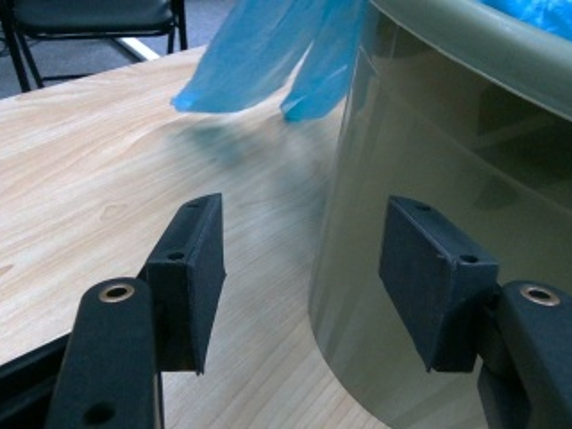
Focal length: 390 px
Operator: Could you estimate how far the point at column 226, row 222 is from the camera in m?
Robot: around 0.296 metres
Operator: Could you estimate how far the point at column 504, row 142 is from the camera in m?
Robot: around 0.105 metres
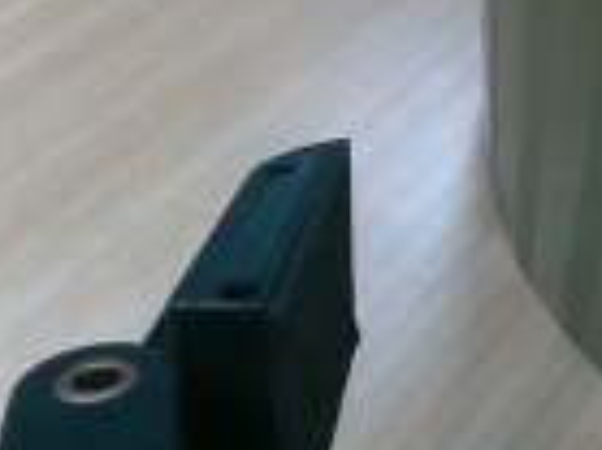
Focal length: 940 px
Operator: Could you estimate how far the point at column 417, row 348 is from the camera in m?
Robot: around 0.184 metres
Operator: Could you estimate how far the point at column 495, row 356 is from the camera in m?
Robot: around 0.181 metres
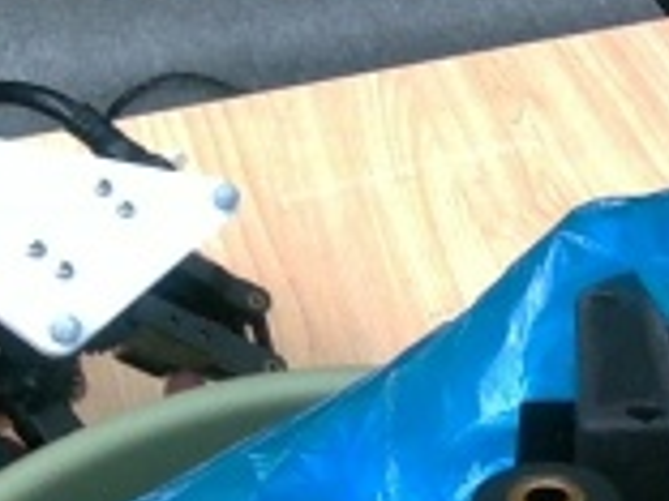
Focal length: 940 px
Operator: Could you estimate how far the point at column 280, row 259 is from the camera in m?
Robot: around 0.478 metres
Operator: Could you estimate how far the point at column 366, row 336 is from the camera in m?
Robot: around 0.445 metres
